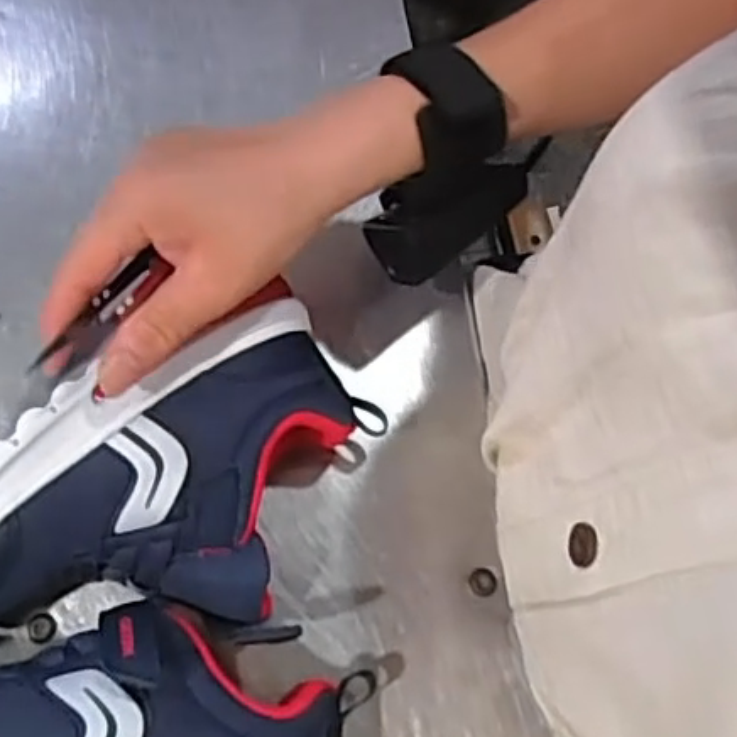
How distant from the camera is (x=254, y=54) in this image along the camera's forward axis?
1.669ft

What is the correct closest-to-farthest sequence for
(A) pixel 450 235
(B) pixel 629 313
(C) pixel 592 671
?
(B) pixel 629 313 < (C) pixel 592 671 < (A) pixel 450 235

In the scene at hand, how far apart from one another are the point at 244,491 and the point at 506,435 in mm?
106

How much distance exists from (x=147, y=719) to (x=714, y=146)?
0.862 ft

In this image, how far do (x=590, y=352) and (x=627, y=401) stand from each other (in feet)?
0.06

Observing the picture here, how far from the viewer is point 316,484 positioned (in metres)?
0.44

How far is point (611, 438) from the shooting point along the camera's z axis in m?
0.29

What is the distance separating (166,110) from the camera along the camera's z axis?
0.50 m

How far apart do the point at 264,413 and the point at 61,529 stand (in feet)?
0.29

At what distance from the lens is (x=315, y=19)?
51.4cm

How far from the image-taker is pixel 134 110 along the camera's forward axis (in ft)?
1.62

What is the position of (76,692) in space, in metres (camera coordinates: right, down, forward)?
(-0.105, 0.113, 0.348)

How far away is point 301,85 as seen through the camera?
50.7cm

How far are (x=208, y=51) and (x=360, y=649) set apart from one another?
0.32m

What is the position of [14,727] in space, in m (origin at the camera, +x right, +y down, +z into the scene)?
(-0.122, 0.121, 0.335)

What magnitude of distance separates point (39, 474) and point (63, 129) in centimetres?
21.6

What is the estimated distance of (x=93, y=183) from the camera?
48.1cm

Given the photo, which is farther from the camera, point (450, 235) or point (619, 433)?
point (450, 235)

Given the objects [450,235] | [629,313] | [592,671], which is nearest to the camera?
[629,313]

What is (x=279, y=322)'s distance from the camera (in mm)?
398

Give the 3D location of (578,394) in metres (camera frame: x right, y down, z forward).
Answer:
(0.061, 0.006, 0.297)

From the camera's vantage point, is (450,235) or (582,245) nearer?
(582,245)
